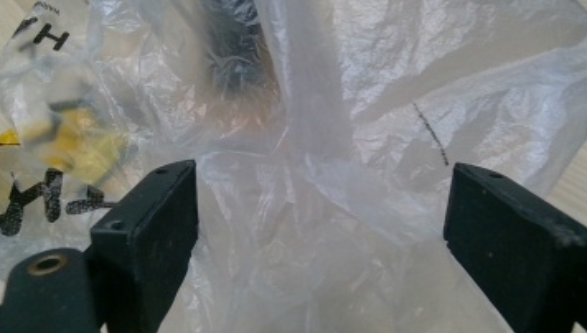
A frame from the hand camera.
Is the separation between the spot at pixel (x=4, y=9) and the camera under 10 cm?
no
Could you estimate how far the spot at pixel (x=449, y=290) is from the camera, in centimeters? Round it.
17 cm
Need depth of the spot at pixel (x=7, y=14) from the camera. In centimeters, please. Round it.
30 cm
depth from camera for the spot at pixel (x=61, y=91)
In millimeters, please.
187 mm
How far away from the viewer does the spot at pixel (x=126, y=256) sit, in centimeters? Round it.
6 cm
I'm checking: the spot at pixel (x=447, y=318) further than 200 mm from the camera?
no
